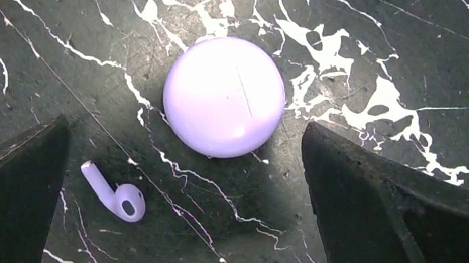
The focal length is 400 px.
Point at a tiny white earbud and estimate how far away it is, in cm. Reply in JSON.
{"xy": [127, 203], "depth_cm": 15.8}
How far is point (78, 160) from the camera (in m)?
0.172
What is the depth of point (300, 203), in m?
0.176
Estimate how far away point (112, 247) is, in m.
0.172
